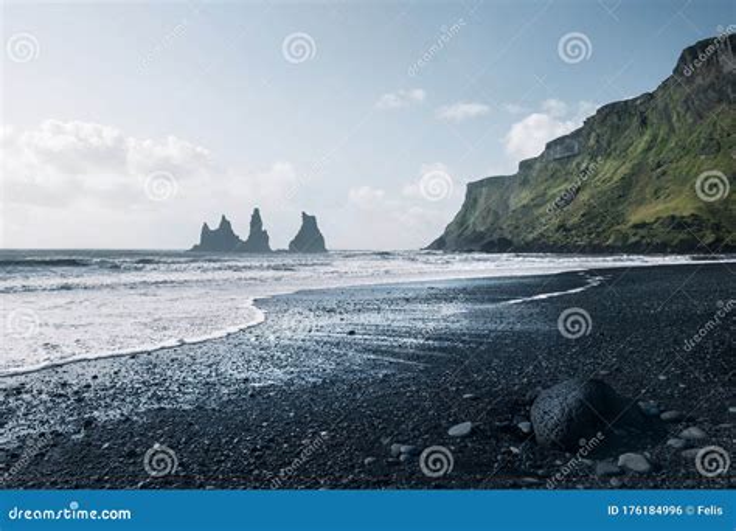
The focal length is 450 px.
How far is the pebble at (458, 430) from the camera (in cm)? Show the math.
Edges: (448, 434), (473, 425)
Real span ≈ 34.6 cm
Span in the image = √((473 − 448)² + (434 − 425)²) = 27 px
Distance from the camera = focal length × real span ÷ span in the image = 450 × 34.6 ÷ 27 = 576.7 cm
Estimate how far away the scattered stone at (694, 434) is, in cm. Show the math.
Edges: (679, 434), (706, 434)
Real span ≈ 33.2 cm
Span in the image = 706 − 679 = 27 px
Distance from the camera = focal length × real span ÷ span in the image = 450 × 33.2 ÷ 27 = 553.3 cm
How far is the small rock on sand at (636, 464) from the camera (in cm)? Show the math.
Edges: (618, 458), (651, 466)
Real span ≈ 37.3 cm
Span in the image = √((651 − 618)² + (466 − 458)²) = 34 px
Distance from the camera = focal length × real span ÷ span in the image = 450 × 37.3 ÷ 34 = 493.7 cm
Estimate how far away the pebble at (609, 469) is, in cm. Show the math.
Edges: (595, 470), (621, 469)
Real span ≈ 27.9 cm
Span in the image = √((621 − 595)² + (470 − 469)²) = 26 px
Distance from the camera = focal length × real span ÷ span in the image = 450 × 27.9 ÷ 26 = 482.9 cm
